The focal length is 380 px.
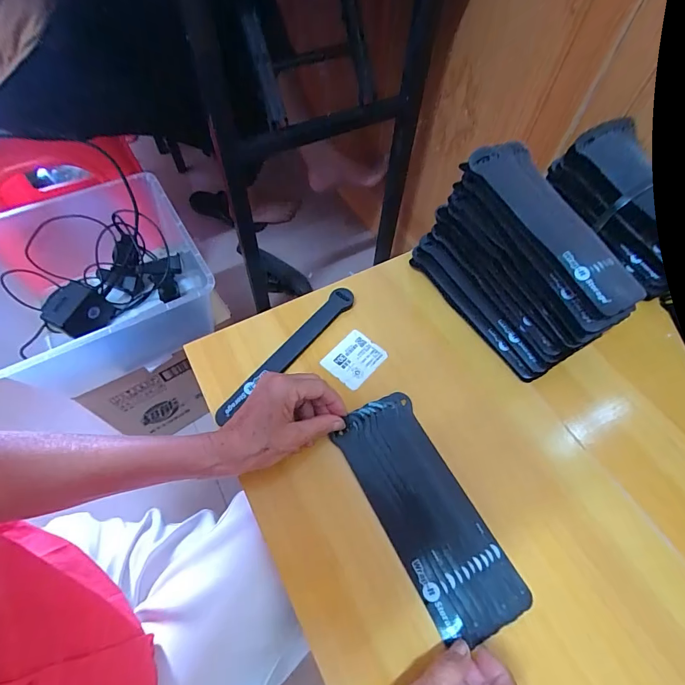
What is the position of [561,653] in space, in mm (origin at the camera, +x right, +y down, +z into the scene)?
(164, 233, 287)

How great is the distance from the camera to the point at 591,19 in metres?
0.488

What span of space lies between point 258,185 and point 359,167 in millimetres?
339

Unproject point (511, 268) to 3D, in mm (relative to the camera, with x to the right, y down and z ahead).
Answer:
(173, -76, 391)

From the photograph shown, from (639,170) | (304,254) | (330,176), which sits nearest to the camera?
(639,170)

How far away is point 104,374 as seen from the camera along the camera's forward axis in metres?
0.604

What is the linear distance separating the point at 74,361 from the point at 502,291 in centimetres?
60.2

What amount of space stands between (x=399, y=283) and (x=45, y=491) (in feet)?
1.281

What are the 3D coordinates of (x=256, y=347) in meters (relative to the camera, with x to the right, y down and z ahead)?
(-0.093, 0.006, 0.411)

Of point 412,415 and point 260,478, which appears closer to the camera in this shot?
point 260,478

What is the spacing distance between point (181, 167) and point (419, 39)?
971 mm

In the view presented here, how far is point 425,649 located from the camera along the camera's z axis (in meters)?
0.284

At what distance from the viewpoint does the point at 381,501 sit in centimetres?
33.7

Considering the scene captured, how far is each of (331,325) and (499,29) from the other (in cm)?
58.2

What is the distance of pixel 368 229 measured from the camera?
124.2cm

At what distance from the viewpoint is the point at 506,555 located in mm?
320

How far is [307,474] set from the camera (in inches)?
13.32

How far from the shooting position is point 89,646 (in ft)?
0.915

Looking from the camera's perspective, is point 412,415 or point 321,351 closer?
point 412,415

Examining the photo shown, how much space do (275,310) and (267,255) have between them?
2.592ft

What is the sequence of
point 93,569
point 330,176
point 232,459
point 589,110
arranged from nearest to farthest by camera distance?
point 232,459 < point 93,569 < point 589,110 < point 330,176

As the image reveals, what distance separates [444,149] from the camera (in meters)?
0.826

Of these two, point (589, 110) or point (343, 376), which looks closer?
point (343, 376)
